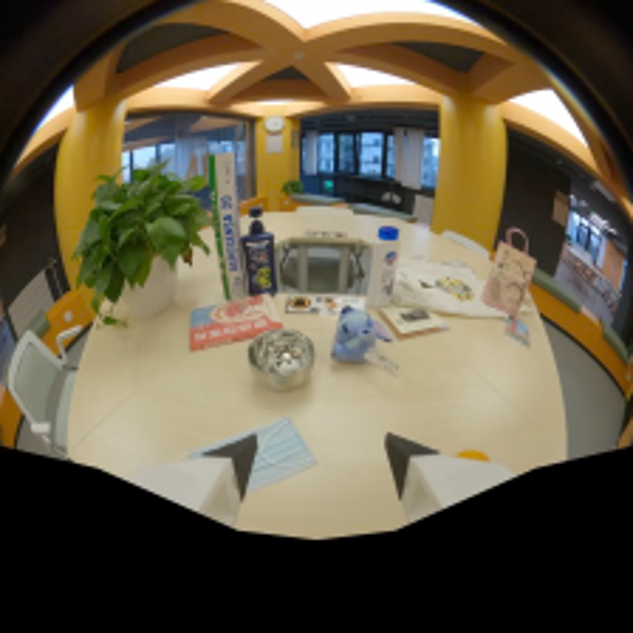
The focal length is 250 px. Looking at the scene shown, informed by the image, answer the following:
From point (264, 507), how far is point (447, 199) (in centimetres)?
315.8

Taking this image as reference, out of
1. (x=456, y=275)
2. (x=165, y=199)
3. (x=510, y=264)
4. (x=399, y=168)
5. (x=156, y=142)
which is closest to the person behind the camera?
(x=165, y=199)

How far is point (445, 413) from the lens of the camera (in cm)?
36.0

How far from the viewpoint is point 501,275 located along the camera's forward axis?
23.93 inches

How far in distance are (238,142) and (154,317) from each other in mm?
4910

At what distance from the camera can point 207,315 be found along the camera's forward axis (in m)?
0.561

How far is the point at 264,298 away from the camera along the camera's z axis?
617mm

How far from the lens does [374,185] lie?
4.716m

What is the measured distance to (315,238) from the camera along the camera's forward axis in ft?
3.623

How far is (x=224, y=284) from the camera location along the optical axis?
0.613 m

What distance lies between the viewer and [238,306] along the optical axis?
1.934ft

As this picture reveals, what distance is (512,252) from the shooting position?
1.859 ft

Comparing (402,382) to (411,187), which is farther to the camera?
(411,187)

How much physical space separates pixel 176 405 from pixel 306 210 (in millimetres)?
1557

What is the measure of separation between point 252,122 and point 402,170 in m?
3.277

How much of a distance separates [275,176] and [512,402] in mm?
5190

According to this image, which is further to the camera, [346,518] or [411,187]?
[411,187]

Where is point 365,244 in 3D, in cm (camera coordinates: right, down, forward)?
(22.7, -34.1, 109.0)

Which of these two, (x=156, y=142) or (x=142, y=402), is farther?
(x=156, y=142)

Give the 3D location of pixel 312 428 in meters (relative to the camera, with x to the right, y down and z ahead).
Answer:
(-0.007, 0.166, 0.348)

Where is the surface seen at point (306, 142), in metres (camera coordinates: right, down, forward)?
(-0.242, -4.243, 4.852)

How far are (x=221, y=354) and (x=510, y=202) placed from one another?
10.807 ft

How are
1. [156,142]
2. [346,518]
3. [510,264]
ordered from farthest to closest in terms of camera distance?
[156,142] → [510,264] → [346,518]
